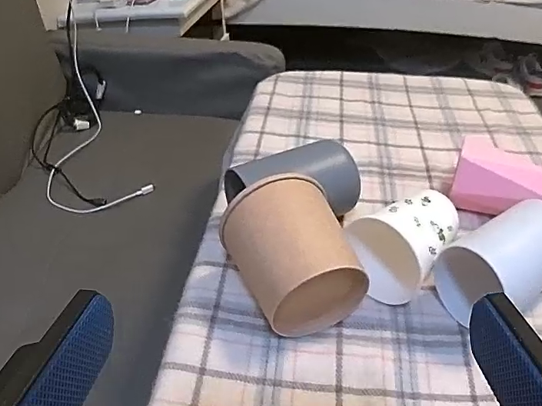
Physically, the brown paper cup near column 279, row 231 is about 12 centimeters in length.
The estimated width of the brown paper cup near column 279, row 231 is 7 centimeters.
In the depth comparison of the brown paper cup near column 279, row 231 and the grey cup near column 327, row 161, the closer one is the brown paper cup.
